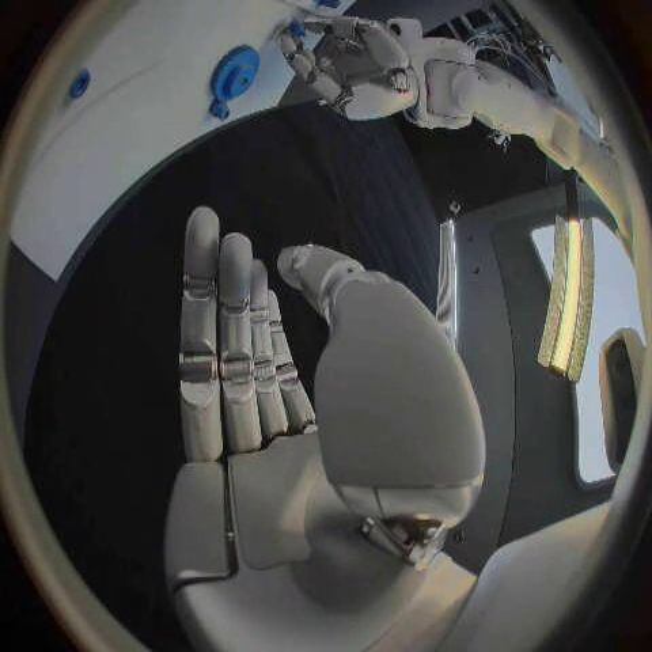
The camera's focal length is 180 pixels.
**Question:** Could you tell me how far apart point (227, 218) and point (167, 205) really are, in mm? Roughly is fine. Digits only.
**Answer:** 88

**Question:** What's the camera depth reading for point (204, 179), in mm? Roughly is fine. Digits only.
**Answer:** 197

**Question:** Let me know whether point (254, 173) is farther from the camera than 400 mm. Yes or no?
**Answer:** No

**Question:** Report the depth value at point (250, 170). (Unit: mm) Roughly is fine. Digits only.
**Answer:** 245

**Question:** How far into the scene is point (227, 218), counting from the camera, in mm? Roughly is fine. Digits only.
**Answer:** 231

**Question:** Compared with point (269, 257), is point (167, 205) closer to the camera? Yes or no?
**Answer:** Yes

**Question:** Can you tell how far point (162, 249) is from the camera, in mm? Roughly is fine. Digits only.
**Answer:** 170

